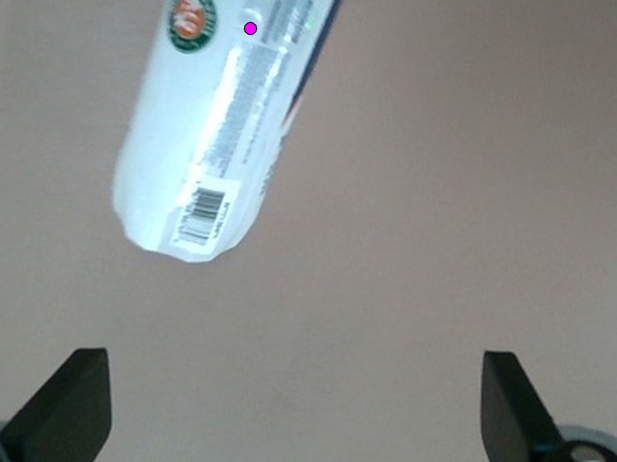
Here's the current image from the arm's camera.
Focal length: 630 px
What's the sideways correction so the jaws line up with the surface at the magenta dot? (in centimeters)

left 2.5 centimeters

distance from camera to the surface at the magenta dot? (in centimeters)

~25.6 centimeters

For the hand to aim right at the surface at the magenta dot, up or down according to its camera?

up

